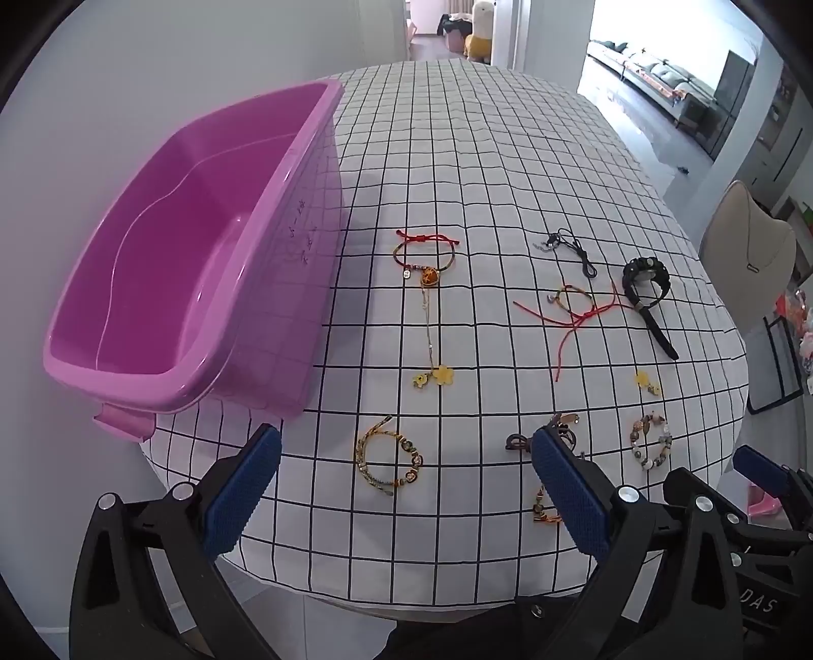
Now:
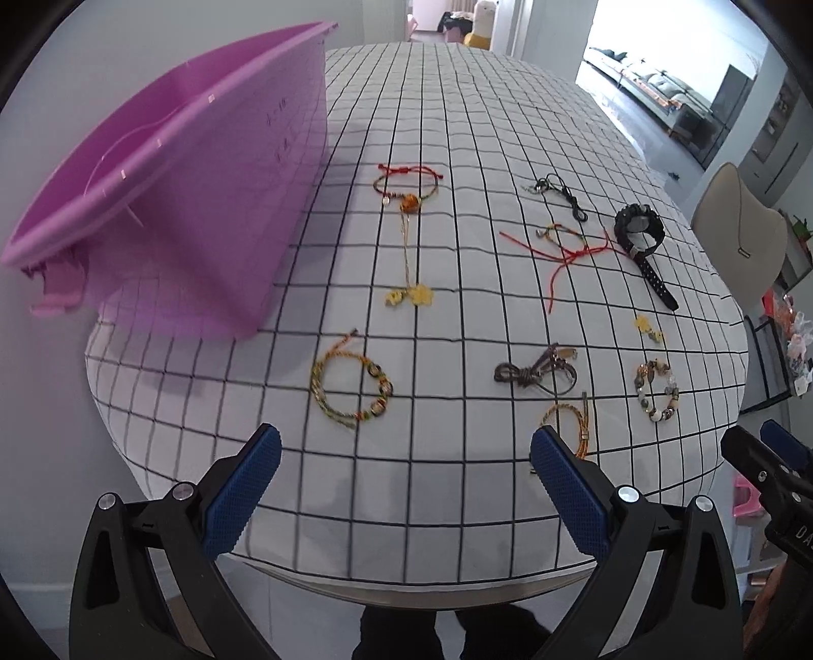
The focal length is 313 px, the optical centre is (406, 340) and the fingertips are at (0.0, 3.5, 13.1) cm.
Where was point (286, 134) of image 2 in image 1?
[306, 228]
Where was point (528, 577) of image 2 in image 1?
[531, 598]
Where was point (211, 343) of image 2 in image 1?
[260, 419]
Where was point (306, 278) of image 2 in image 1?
[340, 360]
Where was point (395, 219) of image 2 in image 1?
[417, 294]
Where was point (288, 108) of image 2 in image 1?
[305, 205]
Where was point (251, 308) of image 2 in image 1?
[294, 392]
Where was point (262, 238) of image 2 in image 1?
[294, 321]
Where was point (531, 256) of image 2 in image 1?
[542, 324]
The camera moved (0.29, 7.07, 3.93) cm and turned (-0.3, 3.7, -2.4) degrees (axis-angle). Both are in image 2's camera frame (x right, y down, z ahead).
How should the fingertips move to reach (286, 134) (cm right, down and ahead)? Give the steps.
Match in image 1: (306, 228)
Lens distortion: too large to triangulate
Depth by eye ≈ 19.5 cm
Right of the camera ≈ -9.6 cm
Down from the camera ≈ -16.3 cm
Offset = (right, down, depth) − fingertips = (-9.6, -16.3, 19.5) − (0.0, 3.5, 13.1) = (-9.6, -19.8, 6.4) cm
Between the fingers? no
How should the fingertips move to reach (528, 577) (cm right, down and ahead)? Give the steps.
Match in image 1: (531, 598)
Lens distortion: too large to triangulate
Depth by eye ≈ 16.7 cm
Right of the camera ≈ 9.0 cm
Down from the camera ≈ 17.5 cm
Offset = (right, down, depth) − fingertips = (9.0, 17.5, 16.7) − (0.0, 3.5, 13.1) = (9.0, 14.0, 3.6) cm
Between the fingers? no
